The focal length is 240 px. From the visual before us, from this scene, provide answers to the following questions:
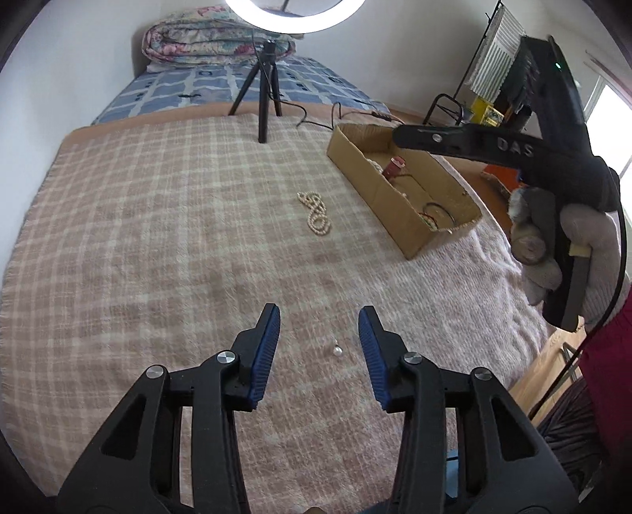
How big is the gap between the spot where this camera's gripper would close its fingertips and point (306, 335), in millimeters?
109

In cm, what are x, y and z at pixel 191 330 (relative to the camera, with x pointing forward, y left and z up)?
(19.8, 11.8, -7.6)

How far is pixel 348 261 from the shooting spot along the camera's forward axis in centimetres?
29.1

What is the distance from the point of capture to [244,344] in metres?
0.088

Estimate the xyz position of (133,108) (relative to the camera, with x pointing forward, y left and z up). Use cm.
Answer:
(45.6, 52.3, 40.2)

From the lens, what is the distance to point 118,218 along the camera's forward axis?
0.787 feet

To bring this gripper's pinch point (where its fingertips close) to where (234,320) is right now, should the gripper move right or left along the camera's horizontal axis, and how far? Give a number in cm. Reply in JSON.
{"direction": "left", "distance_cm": 7.9}

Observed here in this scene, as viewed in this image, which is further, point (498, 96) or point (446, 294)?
point (498, 96)

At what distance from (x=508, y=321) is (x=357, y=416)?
301 millimetres

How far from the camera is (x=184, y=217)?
270 millimetres

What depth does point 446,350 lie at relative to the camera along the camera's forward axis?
248mm

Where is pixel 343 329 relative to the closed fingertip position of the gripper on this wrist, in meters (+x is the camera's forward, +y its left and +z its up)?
(0.108, -0.027, -0.047)

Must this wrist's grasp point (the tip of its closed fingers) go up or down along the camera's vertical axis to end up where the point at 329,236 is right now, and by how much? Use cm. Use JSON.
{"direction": "up", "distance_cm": 5.1}

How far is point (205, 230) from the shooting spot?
26.7 cm

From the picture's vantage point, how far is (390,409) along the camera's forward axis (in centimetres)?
6.2

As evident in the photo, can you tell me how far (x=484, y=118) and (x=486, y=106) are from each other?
13.1 centimetres

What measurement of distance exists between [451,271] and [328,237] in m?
0.194

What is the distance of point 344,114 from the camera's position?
22.79 inches

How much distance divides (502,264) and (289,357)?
0.417m

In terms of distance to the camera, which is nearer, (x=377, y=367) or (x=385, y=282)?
(x=377, y=367)

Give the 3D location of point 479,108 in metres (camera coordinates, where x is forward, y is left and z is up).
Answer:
(1.575, -1.483, 1.290)

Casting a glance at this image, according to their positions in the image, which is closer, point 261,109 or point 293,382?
point 293,382

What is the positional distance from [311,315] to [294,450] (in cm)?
13.6

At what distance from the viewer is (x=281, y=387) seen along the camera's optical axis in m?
0.192

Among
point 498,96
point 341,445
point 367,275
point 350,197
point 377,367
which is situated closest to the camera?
point 377,367

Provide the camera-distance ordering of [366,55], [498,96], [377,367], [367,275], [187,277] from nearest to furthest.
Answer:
[377,367]
[187,277]
[367,275]
[366,55]
[498,96]

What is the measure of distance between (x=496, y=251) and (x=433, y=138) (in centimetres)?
38.8
